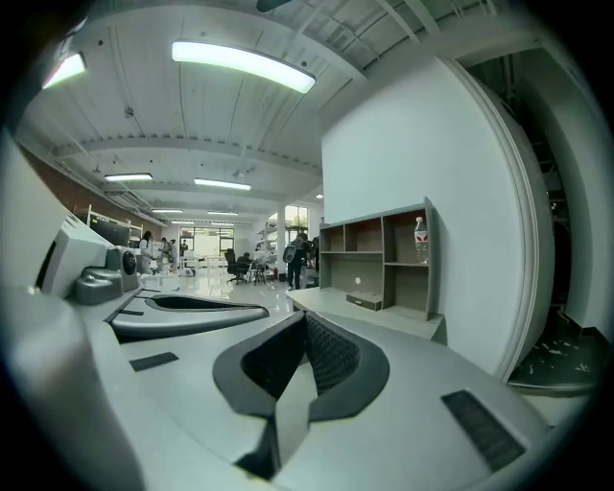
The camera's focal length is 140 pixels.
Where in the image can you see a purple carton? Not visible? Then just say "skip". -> skip
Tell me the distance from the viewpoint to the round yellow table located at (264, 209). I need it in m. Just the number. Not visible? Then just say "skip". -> skip
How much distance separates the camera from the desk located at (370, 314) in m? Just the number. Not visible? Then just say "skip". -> 0.70
